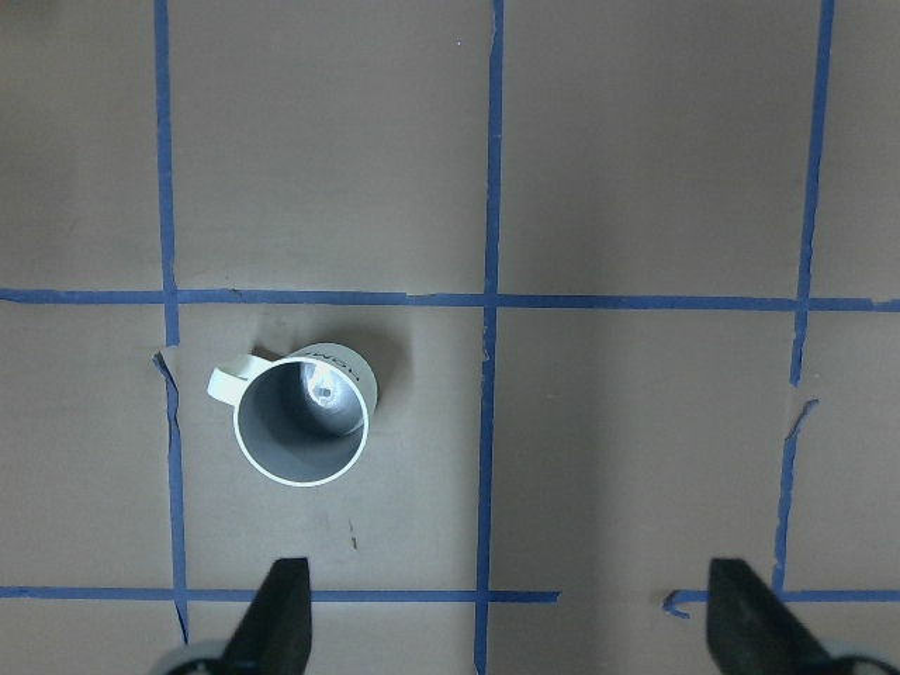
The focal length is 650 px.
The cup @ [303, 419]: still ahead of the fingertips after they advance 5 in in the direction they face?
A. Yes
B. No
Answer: A
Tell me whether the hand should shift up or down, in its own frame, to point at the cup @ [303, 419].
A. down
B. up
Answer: A
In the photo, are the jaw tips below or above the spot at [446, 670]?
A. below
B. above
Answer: B
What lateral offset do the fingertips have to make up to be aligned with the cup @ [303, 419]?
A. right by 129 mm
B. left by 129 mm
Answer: B
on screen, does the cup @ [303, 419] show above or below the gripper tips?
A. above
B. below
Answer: A
